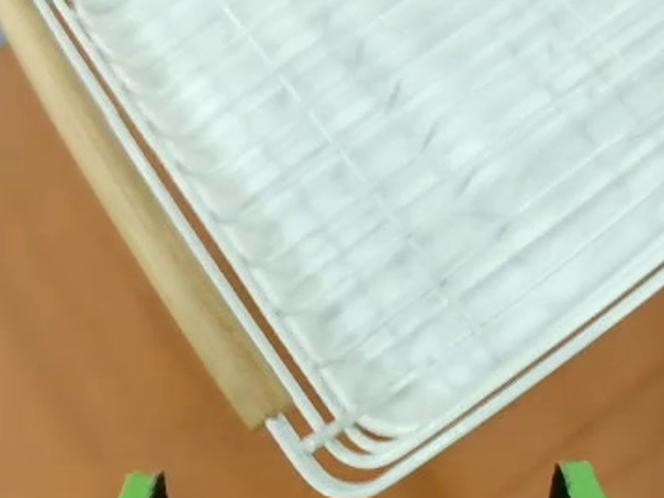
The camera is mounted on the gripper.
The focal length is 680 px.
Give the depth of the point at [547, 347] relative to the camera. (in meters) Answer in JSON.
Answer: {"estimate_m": 0.285}
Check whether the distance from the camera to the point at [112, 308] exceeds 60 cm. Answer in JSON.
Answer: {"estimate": false}
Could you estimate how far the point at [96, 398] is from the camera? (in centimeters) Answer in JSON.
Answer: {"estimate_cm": 31.9}
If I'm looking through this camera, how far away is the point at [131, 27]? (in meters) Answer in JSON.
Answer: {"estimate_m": 0.354}
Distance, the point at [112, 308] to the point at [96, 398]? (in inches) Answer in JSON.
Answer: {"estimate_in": 1.8}
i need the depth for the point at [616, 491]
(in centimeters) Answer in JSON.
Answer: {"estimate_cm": 28.1}
